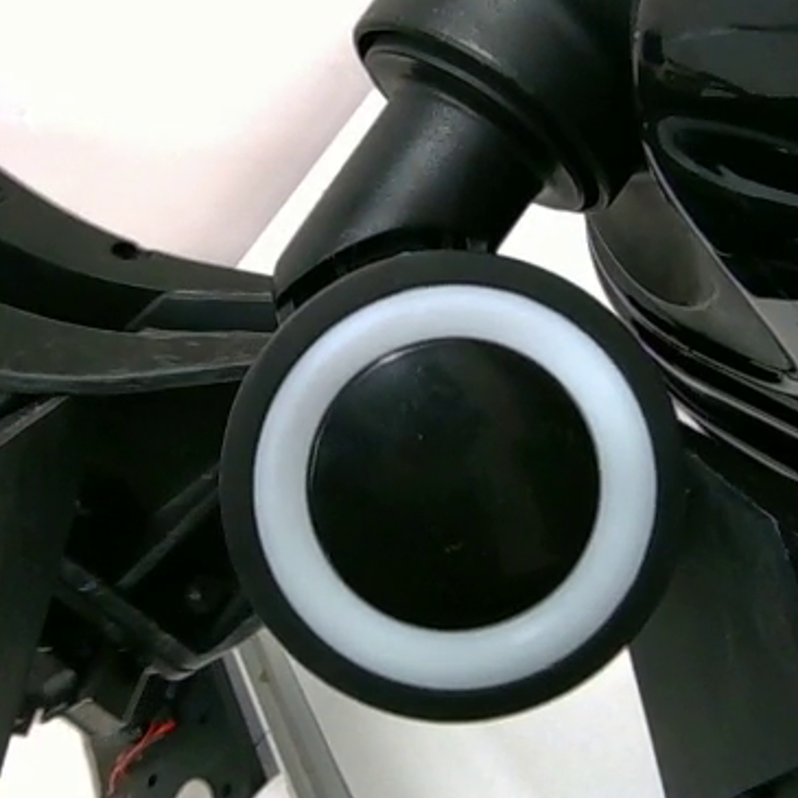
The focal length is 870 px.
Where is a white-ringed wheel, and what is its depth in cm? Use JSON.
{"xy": [449, 482], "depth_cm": 10.0}
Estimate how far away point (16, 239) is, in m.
0.181
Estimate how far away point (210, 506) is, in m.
0.168
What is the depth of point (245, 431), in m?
0.101
